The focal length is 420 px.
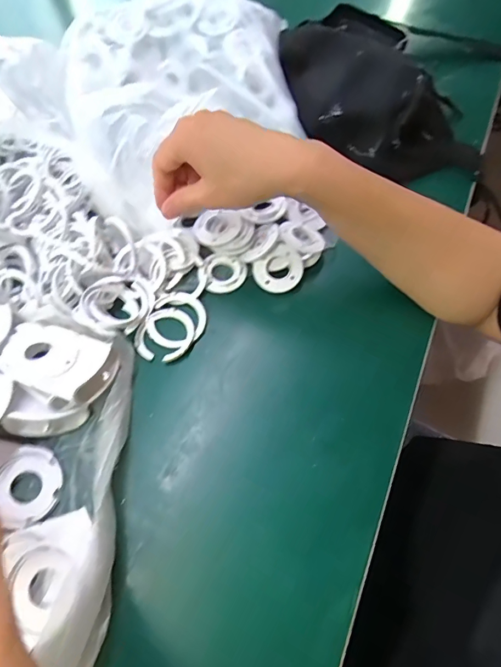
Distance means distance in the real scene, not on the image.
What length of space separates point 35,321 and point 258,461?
8.77 inches

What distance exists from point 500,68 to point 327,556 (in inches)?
25.25

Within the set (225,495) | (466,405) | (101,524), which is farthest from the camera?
(466,405)

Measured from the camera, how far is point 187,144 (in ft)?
1.020

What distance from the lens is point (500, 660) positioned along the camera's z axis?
0.244 meters

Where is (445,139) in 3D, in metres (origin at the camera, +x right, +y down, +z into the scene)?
(0.212, -0.211, 0.465)

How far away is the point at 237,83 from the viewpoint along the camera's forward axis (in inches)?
17.61

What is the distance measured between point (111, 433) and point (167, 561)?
100mm

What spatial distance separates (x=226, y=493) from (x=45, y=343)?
7.48 inches

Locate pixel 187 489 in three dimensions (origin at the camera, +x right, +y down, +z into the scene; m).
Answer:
(-0.048, 0.119, 0.313)

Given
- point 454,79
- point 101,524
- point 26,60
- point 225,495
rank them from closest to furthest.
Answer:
point 101,524
point 225,495
point 26,60
point 454,79

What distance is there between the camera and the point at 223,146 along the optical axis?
303 millimetres

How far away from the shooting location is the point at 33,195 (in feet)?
1.346

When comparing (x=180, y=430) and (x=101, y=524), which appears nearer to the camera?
(x=101, y=524)

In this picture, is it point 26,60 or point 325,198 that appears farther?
point 26,60

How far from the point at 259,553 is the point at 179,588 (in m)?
0.062

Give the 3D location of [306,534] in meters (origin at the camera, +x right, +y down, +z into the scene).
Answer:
(0.043, 0.154, 0.314)

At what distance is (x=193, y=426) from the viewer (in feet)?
1.088

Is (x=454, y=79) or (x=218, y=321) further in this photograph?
(x=454, y=79)

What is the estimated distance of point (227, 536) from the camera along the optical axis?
305 millimetres

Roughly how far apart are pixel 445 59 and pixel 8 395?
2.198ft

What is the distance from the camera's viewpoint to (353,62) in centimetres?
47.5

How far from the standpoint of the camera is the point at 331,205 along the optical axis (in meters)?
0.304
